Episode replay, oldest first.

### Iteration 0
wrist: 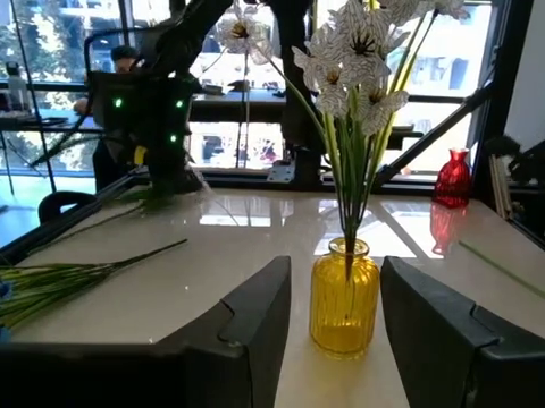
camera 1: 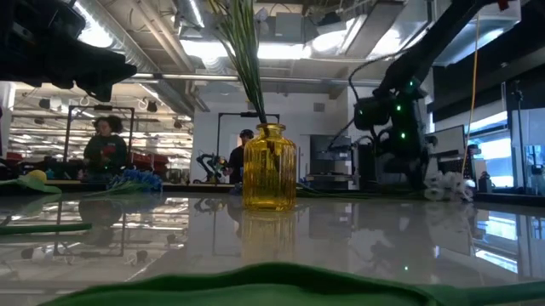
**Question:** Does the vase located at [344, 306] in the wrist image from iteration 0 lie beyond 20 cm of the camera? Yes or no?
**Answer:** yes


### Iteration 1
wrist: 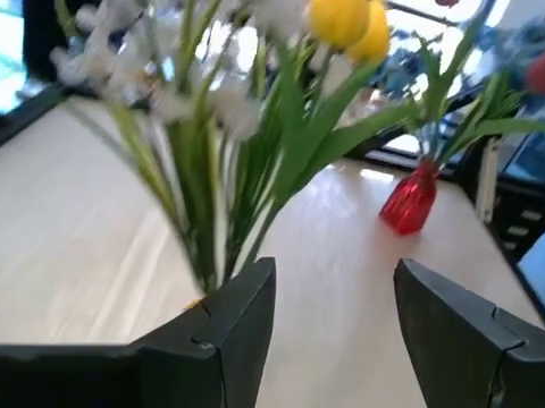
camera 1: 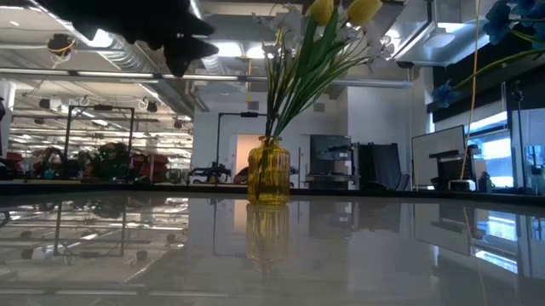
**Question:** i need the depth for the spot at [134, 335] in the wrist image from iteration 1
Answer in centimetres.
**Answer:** 34.1

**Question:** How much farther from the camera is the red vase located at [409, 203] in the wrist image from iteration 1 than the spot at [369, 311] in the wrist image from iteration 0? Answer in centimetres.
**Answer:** 20.1


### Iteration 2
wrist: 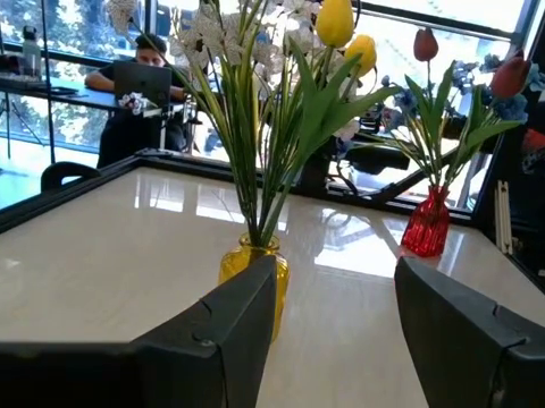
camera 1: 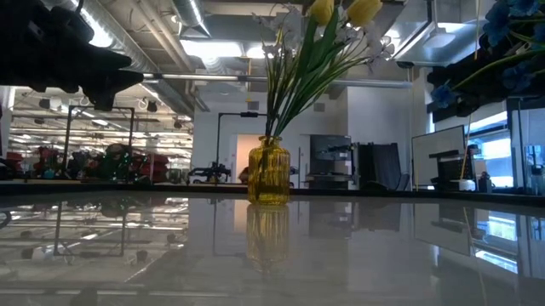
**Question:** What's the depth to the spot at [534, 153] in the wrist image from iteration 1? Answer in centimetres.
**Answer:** 299.0

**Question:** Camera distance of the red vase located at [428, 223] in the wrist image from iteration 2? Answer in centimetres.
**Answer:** 58.2

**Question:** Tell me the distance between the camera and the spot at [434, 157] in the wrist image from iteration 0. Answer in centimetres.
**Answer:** 77.9

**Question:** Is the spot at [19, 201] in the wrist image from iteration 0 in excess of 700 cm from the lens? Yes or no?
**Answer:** no

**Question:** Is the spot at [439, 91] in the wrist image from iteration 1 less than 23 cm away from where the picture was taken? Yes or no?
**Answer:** no

